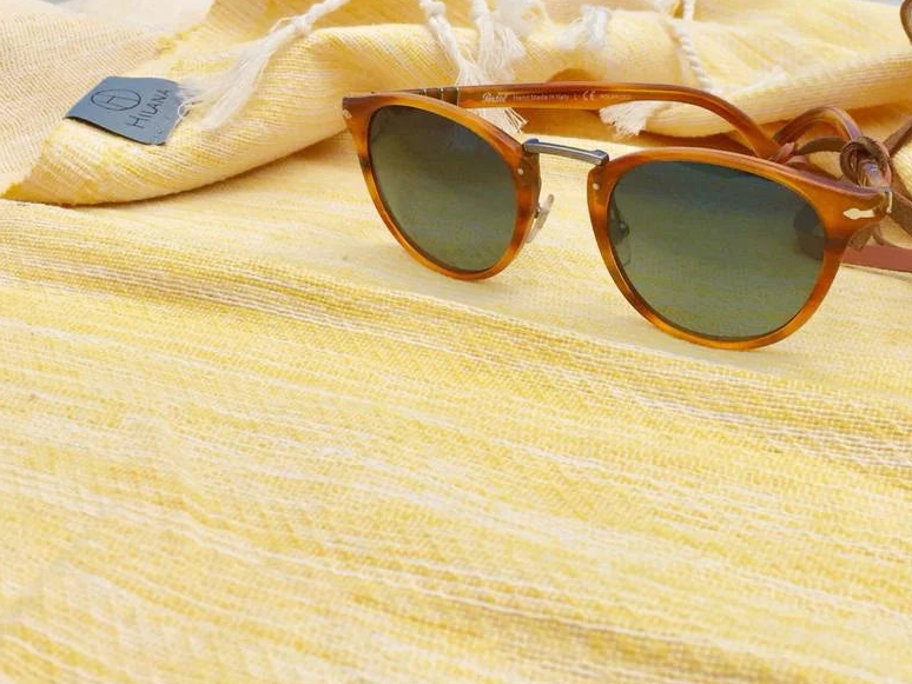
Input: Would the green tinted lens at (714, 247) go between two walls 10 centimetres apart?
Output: Yes
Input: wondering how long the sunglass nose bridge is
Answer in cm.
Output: 2.1 centimetres
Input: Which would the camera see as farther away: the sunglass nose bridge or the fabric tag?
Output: The fabric tag
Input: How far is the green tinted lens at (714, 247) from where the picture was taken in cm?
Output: 41.0 centimetres
